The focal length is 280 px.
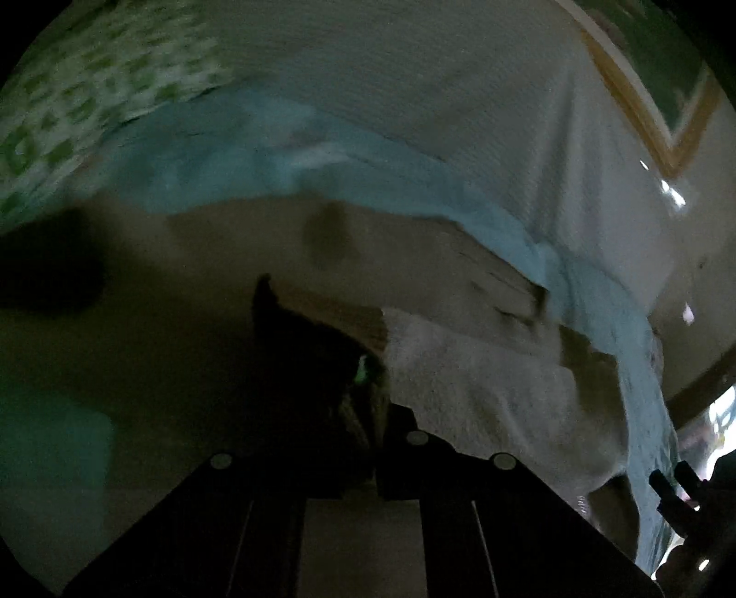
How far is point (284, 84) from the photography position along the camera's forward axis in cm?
27.4

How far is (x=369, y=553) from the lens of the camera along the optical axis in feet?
0.323

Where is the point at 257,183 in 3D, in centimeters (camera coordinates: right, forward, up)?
(-8.5, 19.9, 9.9)

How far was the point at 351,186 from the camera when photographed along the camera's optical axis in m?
0.240

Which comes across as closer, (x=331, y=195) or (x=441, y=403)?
(x=441, y=403)

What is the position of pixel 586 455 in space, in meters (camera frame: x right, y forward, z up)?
(0.236, 0.202, -0.156)

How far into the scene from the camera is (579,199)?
1.188 ft

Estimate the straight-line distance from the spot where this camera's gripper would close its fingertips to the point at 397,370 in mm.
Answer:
34

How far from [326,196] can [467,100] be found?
25.2cm

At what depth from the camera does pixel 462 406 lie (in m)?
0.166

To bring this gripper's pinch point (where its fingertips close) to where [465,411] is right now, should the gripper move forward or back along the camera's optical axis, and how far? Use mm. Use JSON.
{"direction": "forward", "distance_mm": 35}

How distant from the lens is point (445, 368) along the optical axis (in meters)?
0.174

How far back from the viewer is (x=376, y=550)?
0.100 metres

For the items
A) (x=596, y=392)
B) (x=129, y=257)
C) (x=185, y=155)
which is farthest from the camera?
(x=596, y=392)

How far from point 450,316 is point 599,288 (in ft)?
1.518

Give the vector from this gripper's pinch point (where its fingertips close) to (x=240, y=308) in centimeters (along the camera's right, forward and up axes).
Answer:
(-6.7, 1.5, 3.5)

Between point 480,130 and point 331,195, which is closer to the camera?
point 331,195

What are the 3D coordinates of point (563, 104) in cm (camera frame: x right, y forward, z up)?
(29.0, 25.4, 29.8)

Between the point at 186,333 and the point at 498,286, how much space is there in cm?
27.2

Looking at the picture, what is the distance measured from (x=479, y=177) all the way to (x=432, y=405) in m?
0.348

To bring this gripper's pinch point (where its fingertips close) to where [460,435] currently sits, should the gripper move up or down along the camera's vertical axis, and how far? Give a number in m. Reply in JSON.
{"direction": "down", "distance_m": 0.043}

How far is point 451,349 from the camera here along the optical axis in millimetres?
187

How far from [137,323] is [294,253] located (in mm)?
107

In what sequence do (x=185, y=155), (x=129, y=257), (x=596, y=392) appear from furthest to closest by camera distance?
(x=596, y=392)
(x=185, y=155)
(x=129, y=257)

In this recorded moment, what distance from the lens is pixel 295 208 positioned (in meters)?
0.202

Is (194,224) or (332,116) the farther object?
(332,116)

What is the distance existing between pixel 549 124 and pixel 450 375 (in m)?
0.388
